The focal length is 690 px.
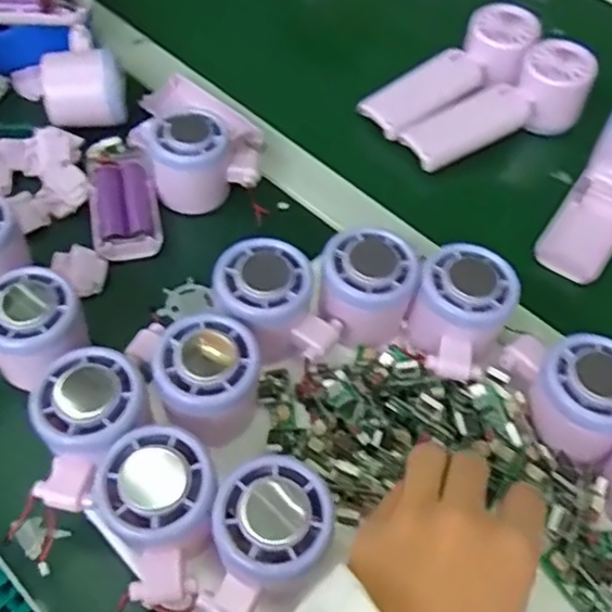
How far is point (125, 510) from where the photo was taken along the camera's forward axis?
314mm

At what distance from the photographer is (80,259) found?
457mm

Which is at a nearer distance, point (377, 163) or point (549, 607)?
point (549, 607)

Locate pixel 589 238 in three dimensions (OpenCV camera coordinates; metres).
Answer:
(0.200, -0.048, 0.496)

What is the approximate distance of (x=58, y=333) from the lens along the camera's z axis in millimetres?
378

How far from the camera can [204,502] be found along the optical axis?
0.316m

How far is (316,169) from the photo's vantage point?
52.3 cm

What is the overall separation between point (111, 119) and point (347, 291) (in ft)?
0.820

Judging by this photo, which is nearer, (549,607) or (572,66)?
(549,607)

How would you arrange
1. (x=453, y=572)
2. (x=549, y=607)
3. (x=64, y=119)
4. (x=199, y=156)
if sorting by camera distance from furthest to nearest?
(x=64, y=119) → (x=199, y=156) → (x=549, y=607) → (x=453, y=572)

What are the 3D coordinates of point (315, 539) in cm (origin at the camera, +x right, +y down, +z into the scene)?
(0.4, 10.5, 30.9)

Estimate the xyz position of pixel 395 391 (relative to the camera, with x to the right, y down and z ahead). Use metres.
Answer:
(0.051, 0.049, 0.402)

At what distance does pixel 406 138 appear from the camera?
1.796 feet

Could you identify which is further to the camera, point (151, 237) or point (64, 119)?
point (64, 119)

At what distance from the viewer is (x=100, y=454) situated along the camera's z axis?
1.082 ft

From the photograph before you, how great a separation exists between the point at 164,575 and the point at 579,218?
37.3cm

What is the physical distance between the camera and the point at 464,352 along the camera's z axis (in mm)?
397

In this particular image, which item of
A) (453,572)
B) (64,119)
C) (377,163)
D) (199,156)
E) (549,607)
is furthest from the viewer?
(377,163)

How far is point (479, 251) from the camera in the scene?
1.360 feet

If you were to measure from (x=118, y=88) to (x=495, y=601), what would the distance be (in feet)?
1.407

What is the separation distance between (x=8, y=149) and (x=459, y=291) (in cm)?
34.2

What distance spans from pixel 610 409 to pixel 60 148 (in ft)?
1.329

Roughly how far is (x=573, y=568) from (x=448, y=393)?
109 millimetres
